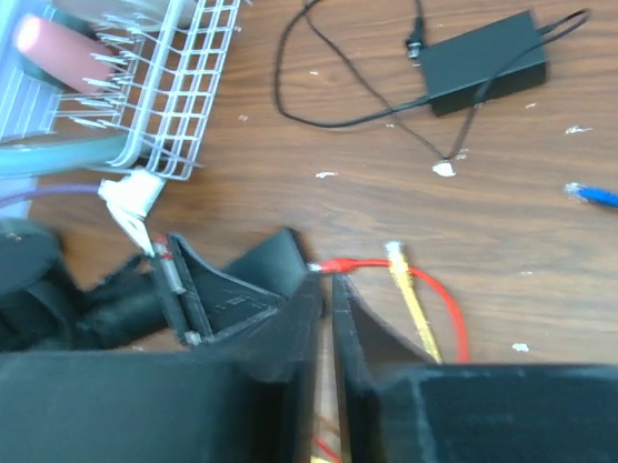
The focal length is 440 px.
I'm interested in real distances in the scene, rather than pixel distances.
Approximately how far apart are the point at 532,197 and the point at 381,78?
0.662 feet

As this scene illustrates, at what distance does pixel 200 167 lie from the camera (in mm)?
553

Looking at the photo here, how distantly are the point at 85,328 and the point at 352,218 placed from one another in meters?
0.256

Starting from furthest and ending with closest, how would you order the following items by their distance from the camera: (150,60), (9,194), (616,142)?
1. (9,194)
2. (150,60)
3. (616,142)

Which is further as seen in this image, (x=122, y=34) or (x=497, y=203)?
(x=122, y=34)

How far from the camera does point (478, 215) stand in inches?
15.35

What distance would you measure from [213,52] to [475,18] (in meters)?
0.333

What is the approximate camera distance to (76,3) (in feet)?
1.697

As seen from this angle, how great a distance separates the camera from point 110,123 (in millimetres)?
649

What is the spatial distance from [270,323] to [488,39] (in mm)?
383

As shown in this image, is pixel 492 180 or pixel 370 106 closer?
pixel 492 180

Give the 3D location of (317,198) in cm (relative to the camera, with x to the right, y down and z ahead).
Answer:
(0.9, -3.6, 46.9)

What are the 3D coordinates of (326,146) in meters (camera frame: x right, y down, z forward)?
(0.019, -0.094, 0.478)

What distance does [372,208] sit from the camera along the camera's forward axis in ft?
1.437

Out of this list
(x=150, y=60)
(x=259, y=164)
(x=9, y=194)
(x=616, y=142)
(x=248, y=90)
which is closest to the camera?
(x=616, y=142)

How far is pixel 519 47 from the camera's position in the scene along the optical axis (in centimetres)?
36.8

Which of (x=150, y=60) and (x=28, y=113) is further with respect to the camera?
(x=28, y=113)

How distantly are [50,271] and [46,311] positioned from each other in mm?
30

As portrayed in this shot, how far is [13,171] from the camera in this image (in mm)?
443

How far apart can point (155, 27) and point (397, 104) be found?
1.092 ft

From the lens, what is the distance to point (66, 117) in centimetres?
71.5

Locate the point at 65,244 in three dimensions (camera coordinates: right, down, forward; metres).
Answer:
(-0.352, 0.019, 0.643)

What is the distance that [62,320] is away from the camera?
320mm
